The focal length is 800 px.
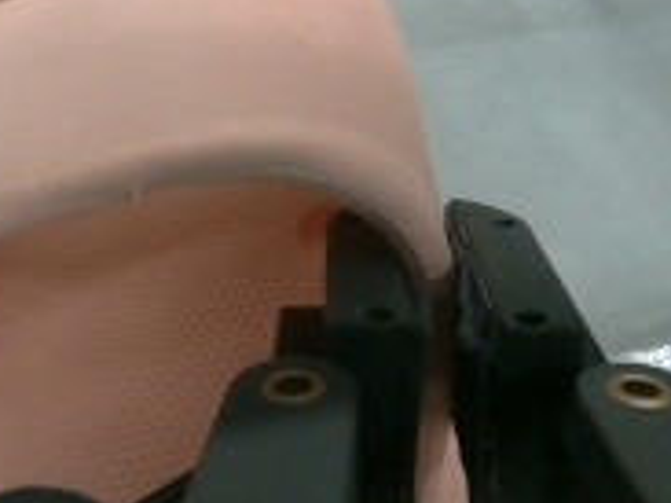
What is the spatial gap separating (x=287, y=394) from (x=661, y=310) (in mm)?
141

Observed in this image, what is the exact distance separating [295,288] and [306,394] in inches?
2.63

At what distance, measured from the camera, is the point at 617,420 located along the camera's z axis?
0.069m

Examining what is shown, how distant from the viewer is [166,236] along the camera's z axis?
146 millimetres

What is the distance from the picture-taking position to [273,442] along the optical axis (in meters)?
0.070

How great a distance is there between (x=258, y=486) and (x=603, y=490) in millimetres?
29

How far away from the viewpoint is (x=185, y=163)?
0.305 ft

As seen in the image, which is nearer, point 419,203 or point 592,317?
point 419,203

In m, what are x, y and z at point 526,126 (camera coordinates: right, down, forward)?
(0.055, -0.036, 0.227)

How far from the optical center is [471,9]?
259mm

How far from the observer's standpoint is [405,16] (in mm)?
254

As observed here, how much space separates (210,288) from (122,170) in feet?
0.165

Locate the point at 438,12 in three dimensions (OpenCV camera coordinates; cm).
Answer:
(3.3, -7.6, 25.6)

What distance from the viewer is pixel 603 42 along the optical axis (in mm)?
254

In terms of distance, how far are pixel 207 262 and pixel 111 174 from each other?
5.3 cm

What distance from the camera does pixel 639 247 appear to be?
0.203 meters

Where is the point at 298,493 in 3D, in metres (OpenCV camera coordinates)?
(-0.003, 0.019, 0.063)

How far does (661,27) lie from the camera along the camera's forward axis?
261 mm

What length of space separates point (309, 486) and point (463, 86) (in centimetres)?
19.0
